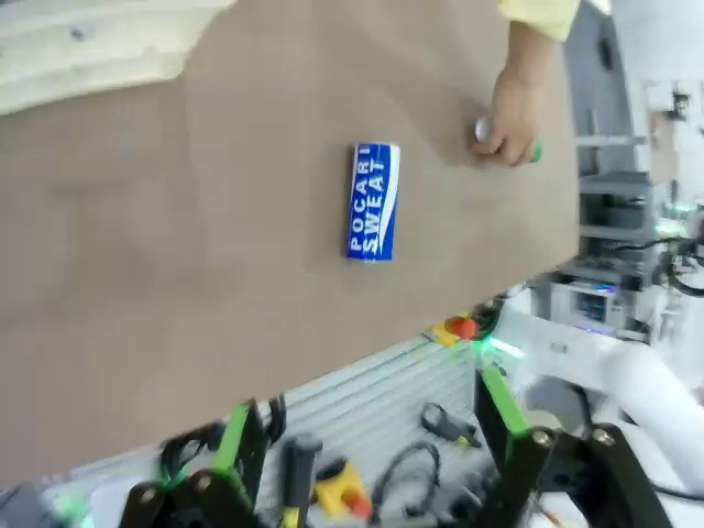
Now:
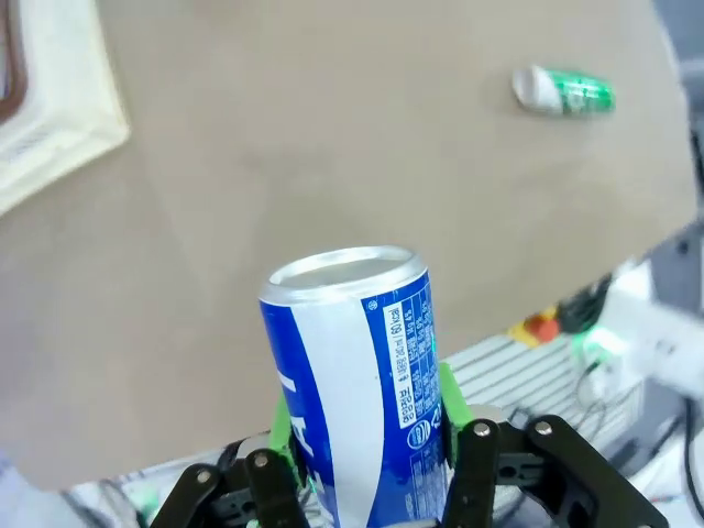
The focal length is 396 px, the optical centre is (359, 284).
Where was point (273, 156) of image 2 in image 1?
[300, 141]
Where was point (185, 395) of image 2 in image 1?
[170, 370]
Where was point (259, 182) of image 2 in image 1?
[284, 161]
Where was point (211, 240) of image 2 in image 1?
[231, 206]
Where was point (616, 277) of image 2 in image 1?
[509, 296]
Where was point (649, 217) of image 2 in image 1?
[544, 248]
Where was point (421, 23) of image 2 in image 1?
[423, 64]
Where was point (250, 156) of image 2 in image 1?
[281, 136]
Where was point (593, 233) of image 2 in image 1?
[507, 255]
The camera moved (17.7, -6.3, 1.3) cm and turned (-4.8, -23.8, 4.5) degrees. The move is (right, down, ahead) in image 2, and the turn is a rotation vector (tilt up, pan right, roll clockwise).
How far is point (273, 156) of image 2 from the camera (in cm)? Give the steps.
In image 1: (300, 141)
Lens distortion: too large to triangulate
Estimated depth ~ 37.8 cm
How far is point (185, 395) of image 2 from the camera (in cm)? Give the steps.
In image 1: (170, 370)
Lens distortion: too large to triangulate
Estimated depth ~ 41.1 cm
